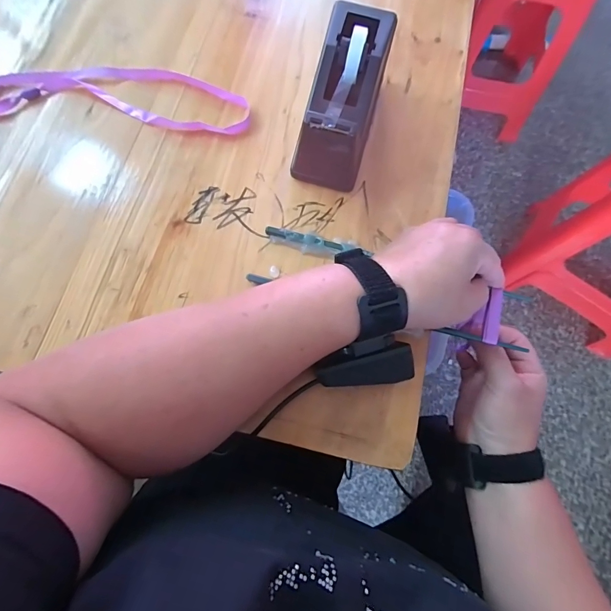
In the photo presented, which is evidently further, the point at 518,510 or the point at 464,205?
the point at 464,205

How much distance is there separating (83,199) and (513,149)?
1.368 meters

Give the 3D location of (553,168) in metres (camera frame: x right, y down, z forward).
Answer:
(0.842, -0.463, 1.217)

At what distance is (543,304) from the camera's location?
1.071 metres

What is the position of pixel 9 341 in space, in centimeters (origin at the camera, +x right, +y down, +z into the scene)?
(-23.0, 2.8, 28.7)

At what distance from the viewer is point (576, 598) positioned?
0.844ft

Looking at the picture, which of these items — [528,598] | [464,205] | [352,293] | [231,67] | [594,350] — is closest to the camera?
[352,293]

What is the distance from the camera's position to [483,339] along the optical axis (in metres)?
0.300

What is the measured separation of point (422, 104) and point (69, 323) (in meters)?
0.394

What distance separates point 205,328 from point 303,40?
352mm

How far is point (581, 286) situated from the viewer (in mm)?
944

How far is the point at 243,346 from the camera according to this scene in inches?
8.75

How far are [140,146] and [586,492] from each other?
1.221 metres

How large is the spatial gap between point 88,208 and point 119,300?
94 millimetres

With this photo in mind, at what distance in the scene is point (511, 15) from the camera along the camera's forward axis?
1.258 metres

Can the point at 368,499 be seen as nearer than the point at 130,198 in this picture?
No

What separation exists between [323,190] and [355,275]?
13.5cm

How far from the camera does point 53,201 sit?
32.4cm

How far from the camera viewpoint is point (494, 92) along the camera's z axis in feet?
3.816

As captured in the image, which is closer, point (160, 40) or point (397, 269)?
point (397, 269)

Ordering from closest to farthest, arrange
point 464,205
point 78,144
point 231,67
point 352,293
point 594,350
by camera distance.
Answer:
1. point 352,293
2. point 78,144
3. point 231,67
4. point 464,205
5. point 594,350

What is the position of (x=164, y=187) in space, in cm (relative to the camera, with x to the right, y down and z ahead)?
(-12.8, -10.8, 33.3)

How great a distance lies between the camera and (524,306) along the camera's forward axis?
3.495ft
